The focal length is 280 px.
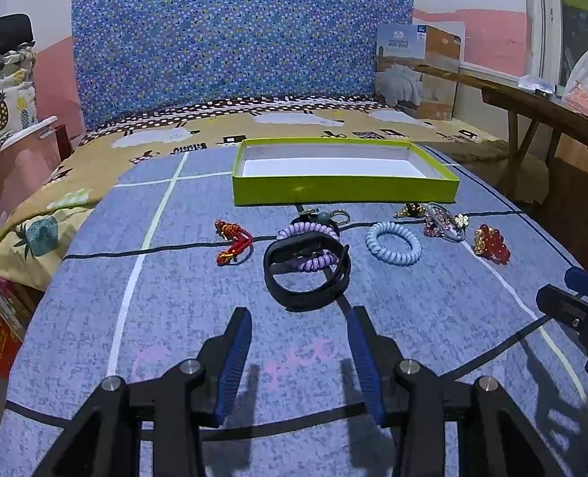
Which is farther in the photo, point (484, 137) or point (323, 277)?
point (484, 137)

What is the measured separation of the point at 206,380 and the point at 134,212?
0.27m

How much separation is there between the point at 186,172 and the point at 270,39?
1.20m

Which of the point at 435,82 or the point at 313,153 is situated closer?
the point at 313,153

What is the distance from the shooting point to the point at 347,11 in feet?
3.69

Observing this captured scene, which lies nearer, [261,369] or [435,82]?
[261,369]

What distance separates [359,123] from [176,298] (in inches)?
38.46

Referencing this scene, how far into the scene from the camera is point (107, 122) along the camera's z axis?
1.10 m

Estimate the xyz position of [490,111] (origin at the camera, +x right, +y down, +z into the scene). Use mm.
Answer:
(1002, -655, 1034)

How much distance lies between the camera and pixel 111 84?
1007mm

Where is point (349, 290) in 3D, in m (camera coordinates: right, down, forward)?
(0.039, 0.037, 0.191)

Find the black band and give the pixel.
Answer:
[307,269]

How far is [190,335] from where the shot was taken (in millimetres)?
158

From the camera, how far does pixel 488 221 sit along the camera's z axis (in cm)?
27.8

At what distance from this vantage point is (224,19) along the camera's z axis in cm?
101.4

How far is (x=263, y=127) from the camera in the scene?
0.88 meters

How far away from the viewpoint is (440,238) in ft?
0.82

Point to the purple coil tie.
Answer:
(306, 229)

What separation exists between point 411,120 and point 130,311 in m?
1.30
